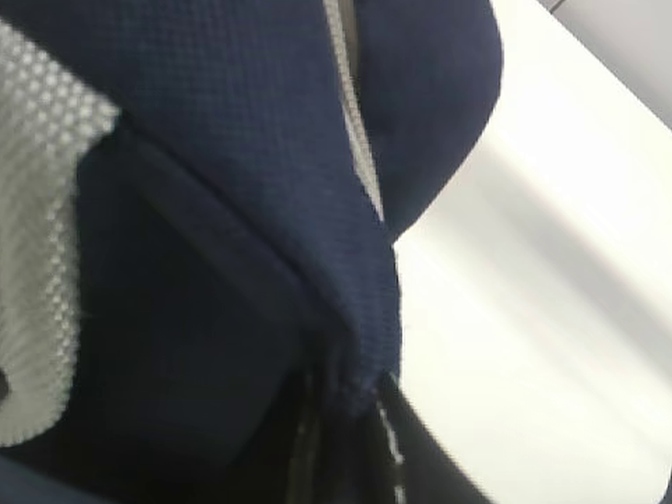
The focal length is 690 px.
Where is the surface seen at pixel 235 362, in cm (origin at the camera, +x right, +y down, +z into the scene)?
(-2.0, 2.1, 13.3)

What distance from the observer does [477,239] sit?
0.401m

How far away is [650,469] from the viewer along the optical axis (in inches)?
15.26

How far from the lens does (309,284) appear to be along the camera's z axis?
0.338 ft

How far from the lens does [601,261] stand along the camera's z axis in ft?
1.497

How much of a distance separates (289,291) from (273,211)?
13 millimetres

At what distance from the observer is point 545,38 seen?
583mm

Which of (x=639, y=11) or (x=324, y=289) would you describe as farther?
(x=639, y=11)

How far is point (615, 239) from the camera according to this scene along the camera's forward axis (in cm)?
48.0

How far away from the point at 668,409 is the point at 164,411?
36.5 centimetres

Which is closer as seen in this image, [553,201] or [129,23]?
[129,23]

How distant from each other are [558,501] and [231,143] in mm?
306

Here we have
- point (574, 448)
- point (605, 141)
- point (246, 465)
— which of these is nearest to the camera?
point (246, 465)

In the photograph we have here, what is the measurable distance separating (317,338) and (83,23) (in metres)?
0.057

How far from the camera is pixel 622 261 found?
0.470 m

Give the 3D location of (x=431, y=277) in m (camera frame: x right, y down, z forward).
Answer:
(0.050, 0.013, 0.366)

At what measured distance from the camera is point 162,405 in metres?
0.146

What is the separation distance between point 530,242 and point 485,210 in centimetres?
3.5

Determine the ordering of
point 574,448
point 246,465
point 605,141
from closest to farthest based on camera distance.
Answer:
point 246,465 < point 574,448 < point 605,141

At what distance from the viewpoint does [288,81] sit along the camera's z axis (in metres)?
0.100

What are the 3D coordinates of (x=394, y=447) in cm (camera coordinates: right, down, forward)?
(0.8, 2.5, 9.0)

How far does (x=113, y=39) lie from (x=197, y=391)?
0.247 ft

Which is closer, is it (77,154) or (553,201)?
(77,154)
